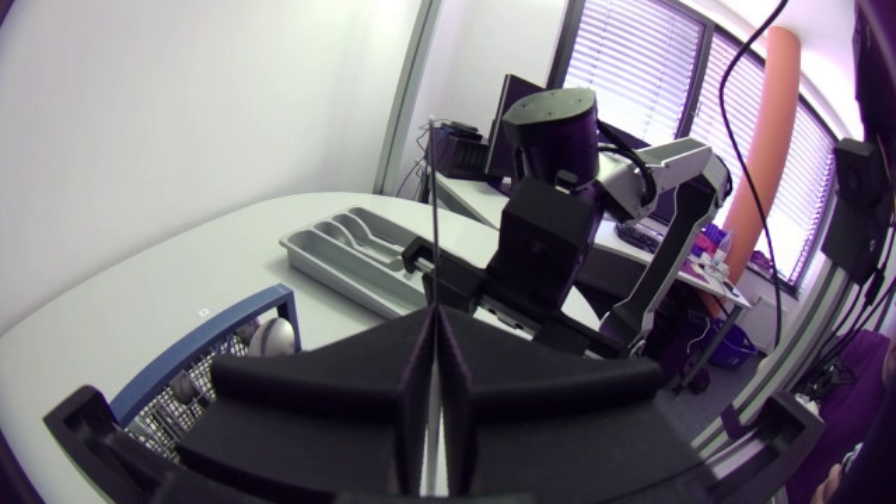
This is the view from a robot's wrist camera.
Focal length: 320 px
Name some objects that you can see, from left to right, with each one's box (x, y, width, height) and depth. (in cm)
gray cutlery tray: [280, 207, 146, 112]; 61.9 cm
white desk: [437, 174, 313, 135]; 131.7 cm
black computer monitor: [484, 74, 61, 109]; 133.8 cm
white window blind: [564, 0, 140, 144]; 178.7 cm
black keyboard: [615, 224, 44, 29]; 141.7 cm

